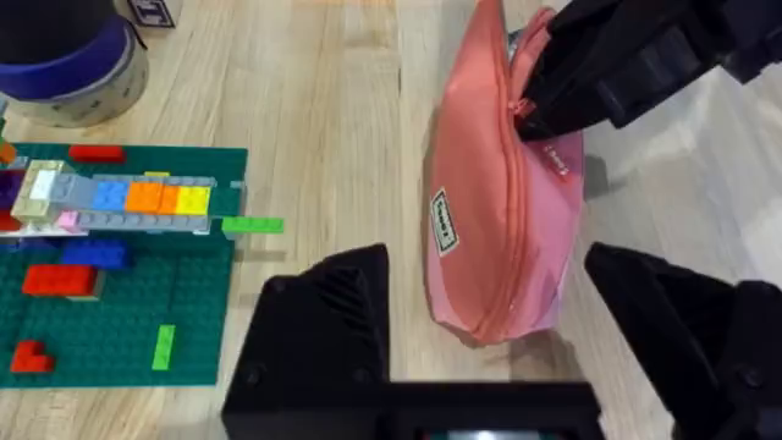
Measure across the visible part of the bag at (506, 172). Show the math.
Actual size ≈ 17.3 cm
Edges: (495, 342), (514, 55)
Size in the image = sqrt((514 - 495)^2 + (342 - 55)^2) = 288 px
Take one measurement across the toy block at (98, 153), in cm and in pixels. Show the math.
Actual size ≈ 3.6 cm
Edges: (68, 153), (123, 154)
Size in the image = sqrt((123 - 68)^2 + (154 - 153)^2) = 55 px
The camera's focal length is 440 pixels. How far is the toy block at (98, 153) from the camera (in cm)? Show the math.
Depth = focal length * actual size / size in the image = 440 * 3.6 / 55 = 28.8 cm
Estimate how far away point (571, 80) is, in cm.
22.6
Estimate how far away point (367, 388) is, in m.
0.093
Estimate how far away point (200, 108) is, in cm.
33.3
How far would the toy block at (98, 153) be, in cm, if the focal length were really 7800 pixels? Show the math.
Depth = focal length * actual size / size in the image = 7800 * 3.6 / 55 = 510.5 cm
